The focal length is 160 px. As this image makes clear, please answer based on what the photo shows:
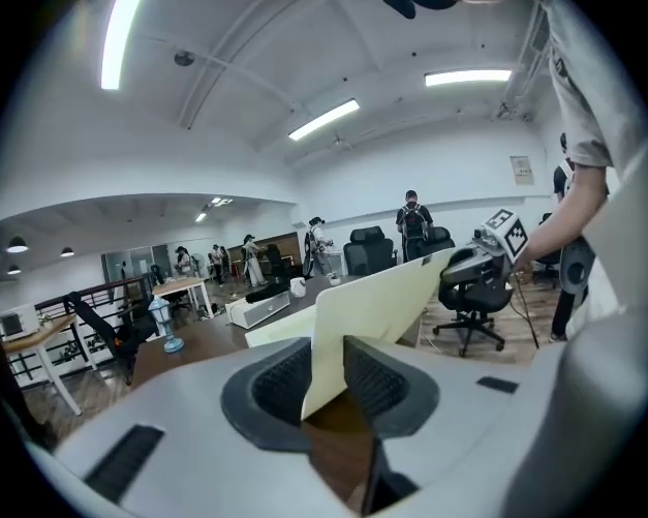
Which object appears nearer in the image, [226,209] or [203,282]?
[203,282]

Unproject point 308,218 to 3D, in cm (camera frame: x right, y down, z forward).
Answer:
(-40.1, -104.1, 392.2)

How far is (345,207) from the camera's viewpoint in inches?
132.41

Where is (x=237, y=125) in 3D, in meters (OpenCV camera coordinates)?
(-1.638, -2.510, 2.165)

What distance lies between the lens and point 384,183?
284.0 centimetres

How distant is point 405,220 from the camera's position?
6.558ft

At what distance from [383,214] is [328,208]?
4.269 feet

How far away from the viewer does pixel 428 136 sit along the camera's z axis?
2.19 m

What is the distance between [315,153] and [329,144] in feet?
1.35

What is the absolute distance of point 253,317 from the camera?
0.54m

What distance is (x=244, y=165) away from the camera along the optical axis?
270.7cm

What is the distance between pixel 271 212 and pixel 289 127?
8.386ft

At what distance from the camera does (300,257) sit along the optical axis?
172.32 inches

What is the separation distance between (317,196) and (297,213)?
27.87 inches

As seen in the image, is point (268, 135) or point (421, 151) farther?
point (268, 135)

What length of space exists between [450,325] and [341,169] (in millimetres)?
3464

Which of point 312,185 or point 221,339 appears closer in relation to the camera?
point 221,339

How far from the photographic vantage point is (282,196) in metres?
3.51

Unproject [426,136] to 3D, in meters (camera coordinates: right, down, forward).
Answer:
(1.967, -2.362, 2.209)

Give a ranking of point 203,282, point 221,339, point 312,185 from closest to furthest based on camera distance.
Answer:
1. point 221,339
2. point 203,282
3. point 312,185

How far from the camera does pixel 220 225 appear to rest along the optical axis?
232.66 inches

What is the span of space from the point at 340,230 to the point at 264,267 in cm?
262.3

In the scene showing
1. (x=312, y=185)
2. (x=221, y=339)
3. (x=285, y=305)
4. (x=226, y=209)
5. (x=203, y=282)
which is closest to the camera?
(x=221, y=339)
